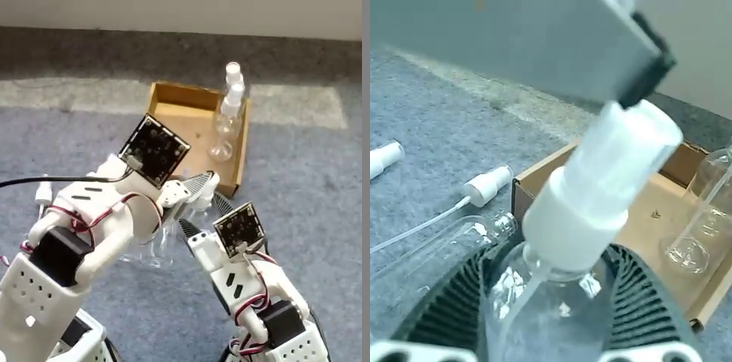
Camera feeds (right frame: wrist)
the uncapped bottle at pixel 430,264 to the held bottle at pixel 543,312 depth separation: 0.138 m
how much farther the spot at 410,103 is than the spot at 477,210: 0.105 m
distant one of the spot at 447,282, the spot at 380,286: the spot at 380,286
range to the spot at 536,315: 0.100 m
